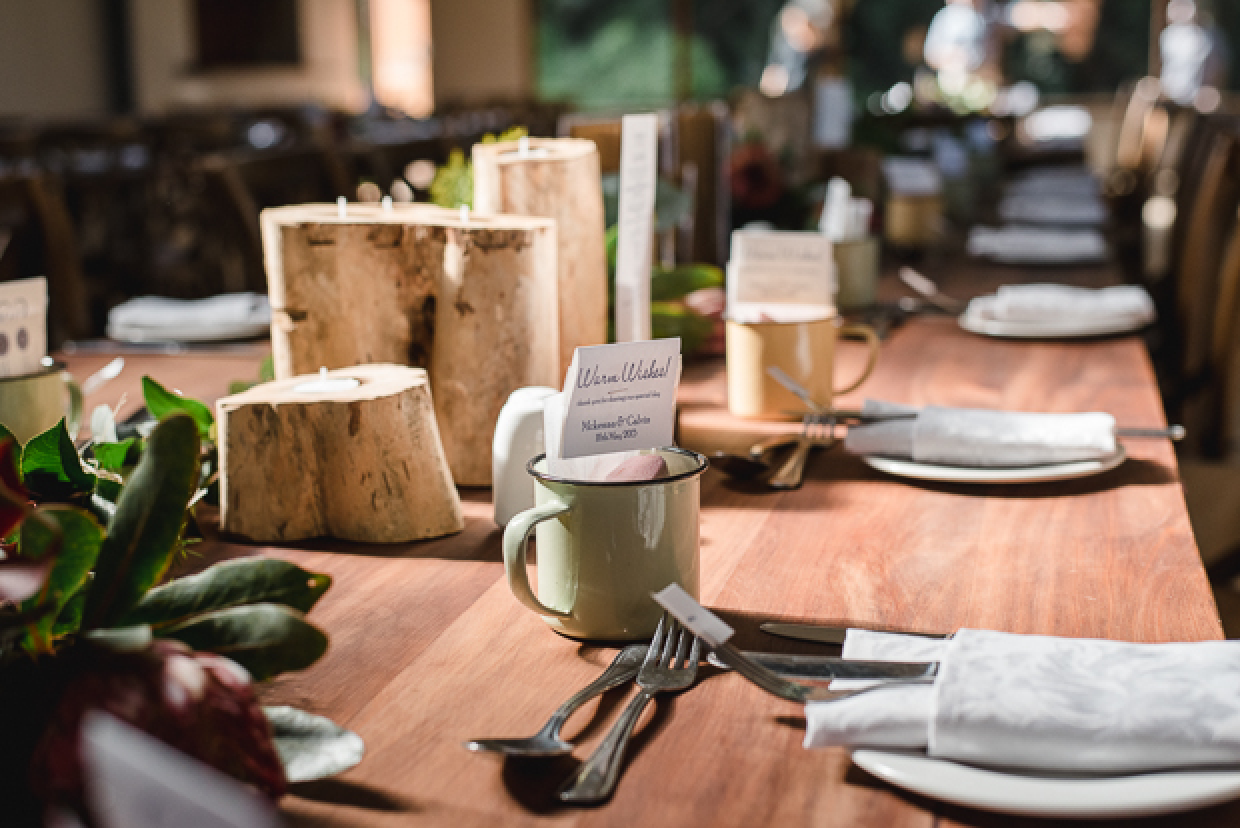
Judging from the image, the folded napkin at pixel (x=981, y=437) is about 0.2 meters long.
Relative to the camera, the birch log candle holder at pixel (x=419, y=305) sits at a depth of 1.3 meters.
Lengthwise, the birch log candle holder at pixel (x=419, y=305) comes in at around 0.2 meters.
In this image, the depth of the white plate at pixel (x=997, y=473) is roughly 1.3 meters.
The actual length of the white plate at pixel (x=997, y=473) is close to 0.2 meters.
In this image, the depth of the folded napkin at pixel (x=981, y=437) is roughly 1.4 meters.
